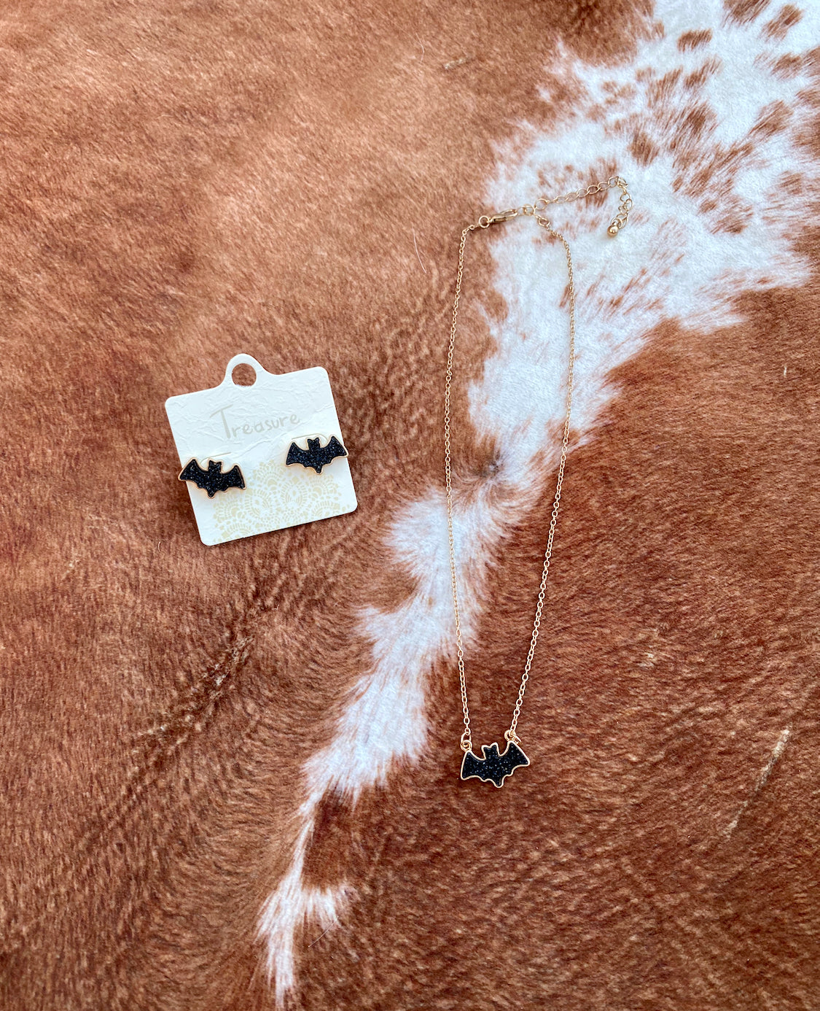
Question: So how far away from us is the white earring card at 261,452 in this picture, in centimetres? No need to be exact.
Answer: 35 cm

Question: How far back from the lens is the surface at 463,609, in centimetres? No need to be exact.
Answer: 34 cm

Question: Give an estimate of the distance between the black druzy bat pendant at 493,764 and the bat earring at 212,476. Answer in centimetres. No need to be exact.
Answer: 14 cm

